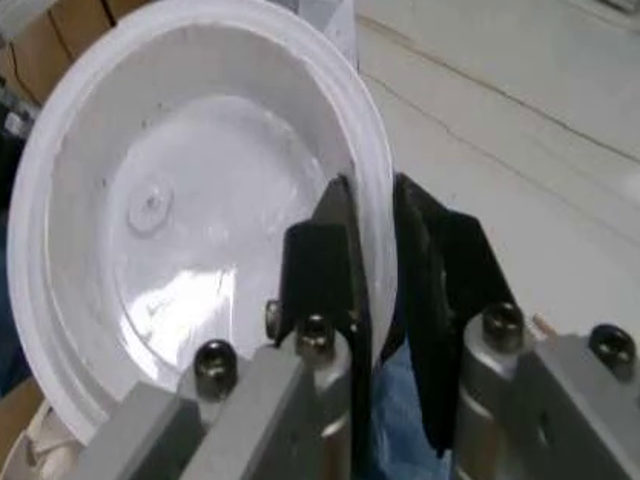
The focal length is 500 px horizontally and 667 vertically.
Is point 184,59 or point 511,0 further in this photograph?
point 511,0

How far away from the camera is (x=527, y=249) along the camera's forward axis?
34.3cm

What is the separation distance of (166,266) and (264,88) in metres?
0.055

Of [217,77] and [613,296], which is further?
[613,296]

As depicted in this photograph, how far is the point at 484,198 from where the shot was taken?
373 millimetres

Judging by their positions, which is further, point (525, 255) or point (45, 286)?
point (525, 255)

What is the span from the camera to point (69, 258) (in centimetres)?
15.3

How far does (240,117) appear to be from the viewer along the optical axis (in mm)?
170

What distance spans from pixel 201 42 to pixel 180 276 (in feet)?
0.193

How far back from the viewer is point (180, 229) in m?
0.161

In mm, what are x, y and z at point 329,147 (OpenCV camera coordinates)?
(3, -22, 157)

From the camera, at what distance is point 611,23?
63.9cm

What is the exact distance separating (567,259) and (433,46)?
0.262 meters

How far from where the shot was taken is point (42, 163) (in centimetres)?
15.0

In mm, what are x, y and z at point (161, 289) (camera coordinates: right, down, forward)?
(-50, 11, 157)

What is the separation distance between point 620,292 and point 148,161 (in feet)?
1.001

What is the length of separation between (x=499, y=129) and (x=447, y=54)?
11.9cm

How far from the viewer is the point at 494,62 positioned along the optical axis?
528 mm

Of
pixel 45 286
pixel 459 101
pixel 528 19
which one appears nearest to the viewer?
pixel 45 286

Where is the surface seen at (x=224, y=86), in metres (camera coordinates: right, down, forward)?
(-0.033, -0.040, 0.171)

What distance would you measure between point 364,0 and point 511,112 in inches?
8.96

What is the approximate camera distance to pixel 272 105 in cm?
16.8

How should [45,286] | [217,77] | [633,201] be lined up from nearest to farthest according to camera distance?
[45,286] < [217,77] < [633,201]
